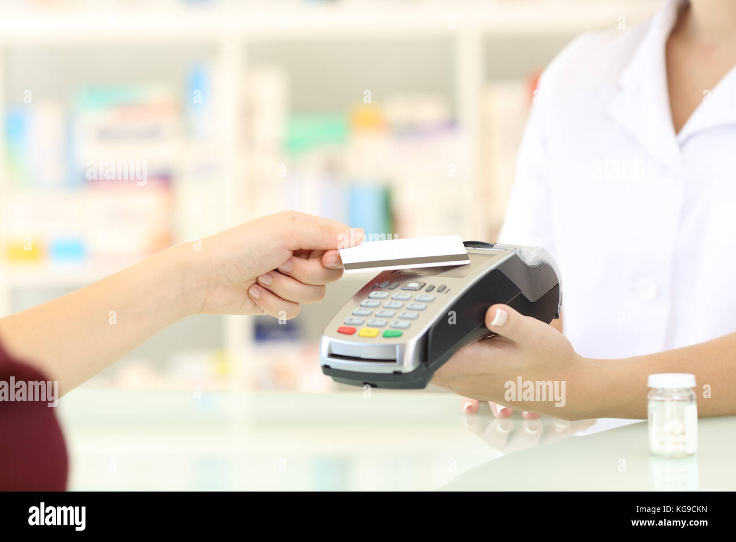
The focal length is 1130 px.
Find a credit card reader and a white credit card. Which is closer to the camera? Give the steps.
Credit card reader: at (434, 314), depth ≈ 68.9 cm
White credit card: at (405, 254), depth ≈ 76.8 cm
Comparison: 68.9 < 76.8
Answer: credit card reader
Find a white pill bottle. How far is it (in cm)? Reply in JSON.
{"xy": [672, 414], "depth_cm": 68.5}
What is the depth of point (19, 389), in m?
0.52
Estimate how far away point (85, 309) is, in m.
0.78
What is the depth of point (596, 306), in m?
1.10
